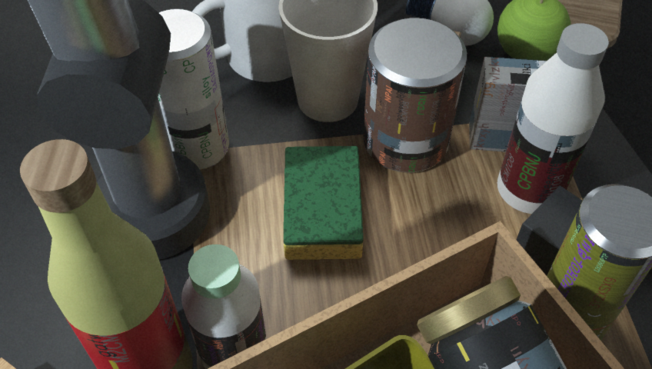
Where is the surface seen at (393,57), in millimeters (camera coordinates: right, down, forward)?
(50, -94, 554)

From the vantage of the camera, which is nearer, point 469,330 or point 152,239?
point 469,330

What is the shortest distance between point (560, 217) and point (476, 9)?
9.06 inches

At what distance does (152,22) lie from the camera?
1.543ft

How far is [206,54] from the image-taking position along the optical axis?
0.54 meters

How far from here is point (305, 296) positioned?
1.833 feet

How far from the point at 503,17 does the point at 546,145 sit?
0.624 feet

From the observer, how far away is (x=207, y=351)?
0.49 metres

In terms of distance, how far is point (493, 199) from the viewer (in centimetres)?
61.2

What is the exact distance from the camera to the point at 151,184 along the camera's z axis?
53.1 cm

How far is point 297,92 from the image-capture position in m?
0.65

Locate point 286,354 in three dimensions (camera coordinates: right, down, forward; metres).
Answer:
(-0.025, 0.108, 0.473)

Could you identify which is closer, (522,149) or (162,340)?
(162,340)

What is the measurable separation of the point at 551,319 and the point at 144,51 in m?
0.31

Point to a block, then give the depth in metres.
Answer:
(548,227), 0.543 metres

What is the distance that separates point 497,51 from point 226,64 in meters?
0.26

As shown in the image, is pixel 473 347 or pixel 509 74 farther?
pixel 509 74

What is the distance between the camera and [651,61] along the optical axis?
2.04m
